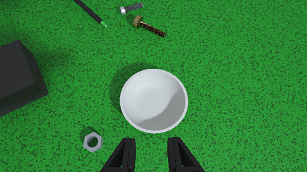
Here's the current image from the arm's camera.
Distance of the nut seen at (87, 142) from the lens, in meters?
0.214
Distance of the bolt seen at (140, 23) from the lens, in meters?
0.278
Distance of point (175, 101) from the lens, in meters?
0.239
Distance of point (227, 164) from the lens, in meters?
0.220
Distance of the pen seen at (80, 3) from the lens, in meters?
0.293
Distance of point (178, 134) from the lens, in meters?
0.230
